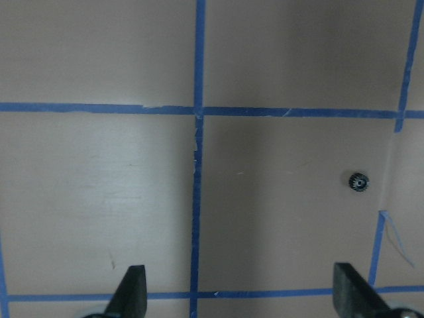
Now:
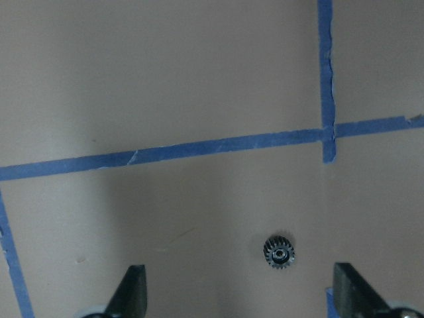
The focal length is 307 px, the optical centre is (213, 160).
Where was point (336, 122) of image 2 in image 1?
[406, 109]
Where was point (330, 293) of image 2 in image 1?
[383, 215]
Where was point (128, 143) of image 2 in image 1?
[287, 103]
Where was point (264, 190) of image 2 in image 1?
[357, 143]
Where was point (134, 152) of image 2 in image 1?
[289, 109]
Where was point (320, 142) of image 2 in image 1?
[394, 119]
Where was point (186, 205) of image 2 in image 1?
[310, 146]
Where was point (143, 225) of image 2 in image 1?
[282, 155]
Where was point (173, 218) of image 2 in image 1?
[301, 153]
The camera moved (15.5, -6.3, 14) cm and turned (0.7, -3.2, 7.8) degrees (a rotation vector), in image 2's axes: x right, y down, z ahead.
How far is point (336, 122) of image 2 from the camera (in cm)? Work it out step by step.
Same point in image 1: (406, 109)
Lens distortion: small
Corrected for the turn = (406, 109) rotated by (-0.7, 3.2, -7.8) degrees = (421, 83)
Shift in x = 421 − 336 = 85 px
Pixels from centre = 421 − 213 = 208 px
Depth = (focal length × move right − pixels from centre × move ahead) ÷ shift = (307 × 15.5 − 208 × 14) ÷ 85 = (4758.5 − 2912) ÷ 85 = 1846.5 ÷ 85 = 21.7 cm
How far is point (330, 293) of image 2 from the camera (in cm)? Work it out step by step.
Same point in image 1: (383, 215)
Lens distortion: small
Corrected for the turn = (383, 215) rotated by (-0.7, 3.2, -7.8) degrees = (413, 195)
Shift in y = 195 − 293 = -98 px
Pixels from centre = 195 − 160 = 35 px
Depth = (focal length × move down − pixels from centre × move ahead) ÷ shift = (307 × (-6.3) − 35 × 14) ÷ (-98) = (-1934.1 − 490) ÷ (-98) = -2424.1 ÷ (-98) = 24.7 cm
